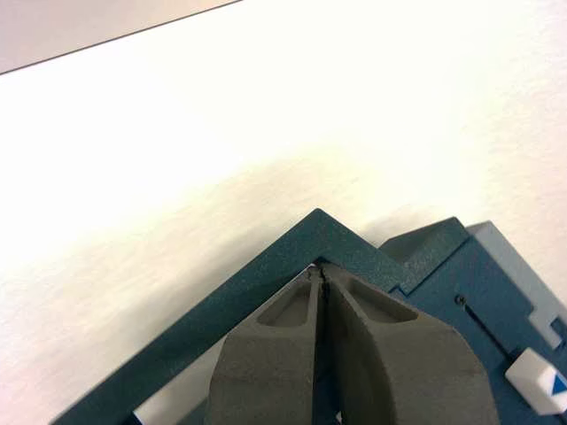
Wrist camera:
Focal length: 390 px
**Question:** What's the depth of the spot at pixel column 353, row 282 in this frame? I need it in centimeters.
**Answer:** Depth: 11.5 cm.

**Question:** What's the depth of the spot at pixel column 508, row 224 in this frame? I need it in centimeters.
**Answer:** Depth: 23.5 cm.

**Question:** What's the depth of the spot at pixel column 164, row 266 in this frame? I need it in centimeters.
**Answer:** Depth: 21.2 cm.

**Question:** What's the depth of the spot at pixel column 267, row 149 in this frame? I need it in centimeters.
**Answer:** Depth: 22.7 cm.

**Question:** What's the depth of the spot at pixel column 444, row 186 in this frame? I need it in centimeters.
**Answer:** Depth: 23.4 cm.

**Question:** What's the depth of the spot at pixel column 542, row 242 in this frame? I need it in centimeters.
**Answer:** Depth: 23.5 cm.

